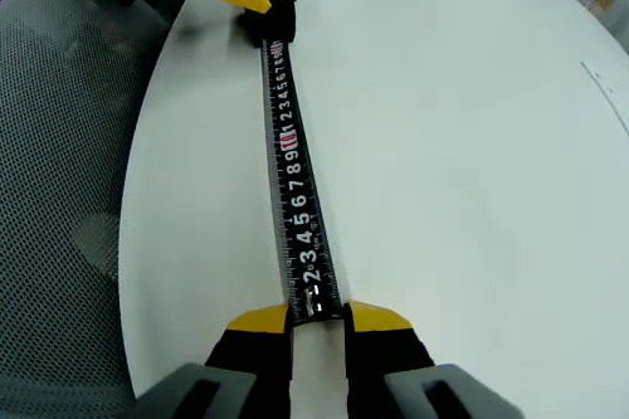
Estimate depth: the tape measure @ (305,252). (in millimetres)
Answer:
128
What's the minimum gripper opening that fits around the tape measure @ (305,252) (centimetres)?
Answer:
2.5
